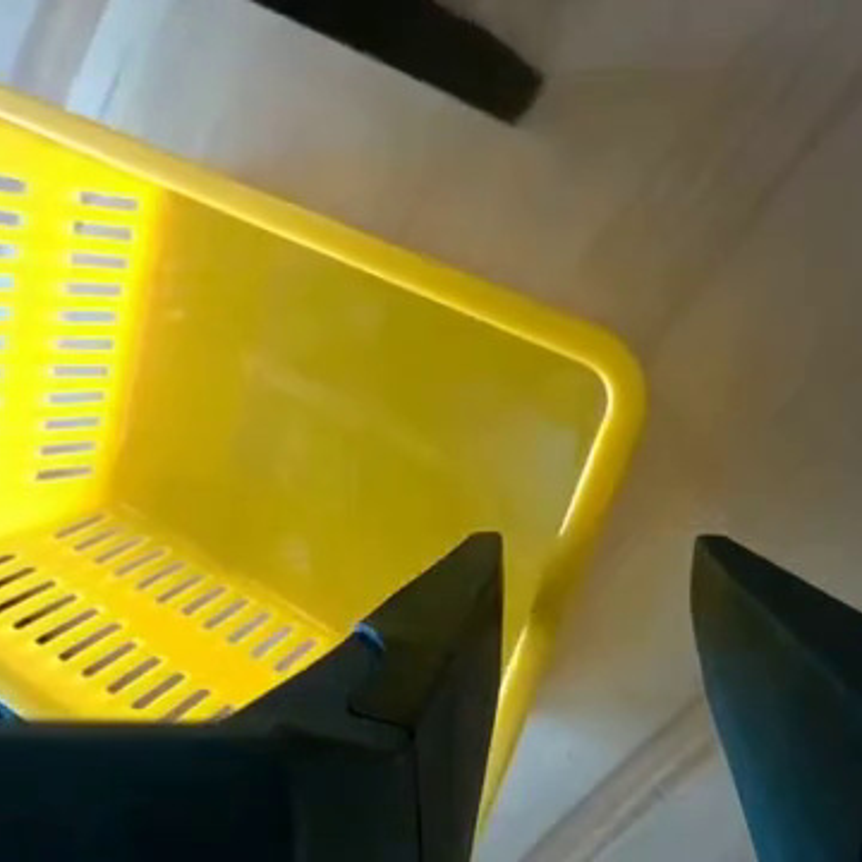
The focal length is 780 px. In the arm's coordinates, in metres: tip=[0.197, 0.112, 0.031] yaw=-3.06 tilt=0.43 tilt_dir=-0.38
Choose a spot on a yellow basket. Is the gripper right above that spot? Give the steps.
Yellow basket: at (204, 408)
Spot straight below the gripper: (685, 501)
Gap right in the picture ≈ -0.118 m
Gap up in the picture ≈ 0.015 m
Picture right, in the arm's axes = (cos(yaw), sin(yaw)) = (cos(-3.06), sin(-3.06)) = (-0.997, -0.082)
Picture up, in the arm's axes = (-sin(yaw), cos(yaw)) = (0.082, -0.997)
Move = gap right × picture right + gap up × picture up = -0.118 × (-0.997, -0.082) + 0.015 × (0.082, -0.997) = (0.119, -0.005) m
New position = tip + move = (0.197, 0.112) + (0.119, -0.005) = (0.316, 0.107) m
Distance to move = √(0.119² + (-0.005)²) = 0.119 m
Lined up (within 0.02 m)? 0.119 ≥ 0.02, so no
